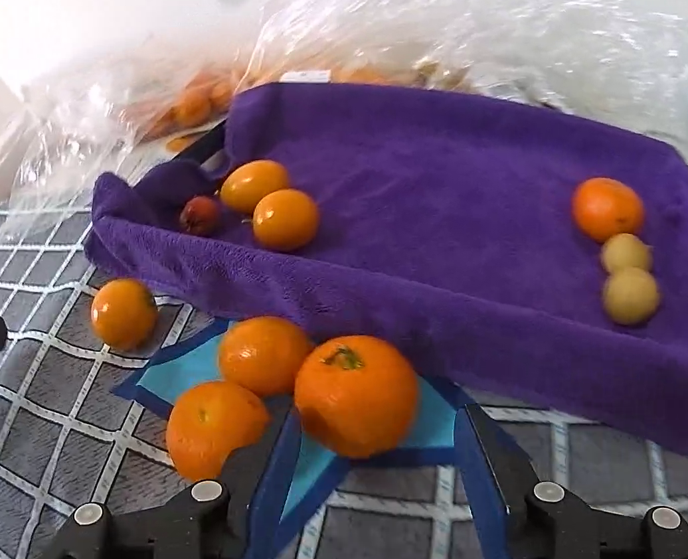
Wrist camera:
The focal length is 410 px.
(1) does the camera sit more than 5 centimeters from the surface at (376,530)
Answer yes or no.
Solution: yes
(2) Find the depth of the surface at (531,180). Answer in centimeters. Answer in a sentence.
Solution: Relative to the camera, the surface at (531,180) sits at a depth of 23.9 centimeters.
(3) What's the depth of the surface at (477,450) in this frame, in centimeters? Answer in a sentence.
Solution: The surface at (477,450) is at a depth of 8.1 centimeters.
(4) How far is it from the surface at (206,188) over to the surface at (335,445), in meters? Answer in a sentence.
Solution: The real-world distance between the surface at (206,188) and the surface at (335,445) is approximately 0.196 meters.
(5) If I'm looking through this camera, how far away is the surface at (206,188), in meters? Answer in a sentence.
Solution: From where the picture was taken, the surface at (206,188) is about 0.256 meters away.
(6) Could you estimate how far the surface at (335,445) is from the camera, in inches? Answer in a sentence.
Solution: The distance between the lens and the surface at (335,445) is 4.8 inches.
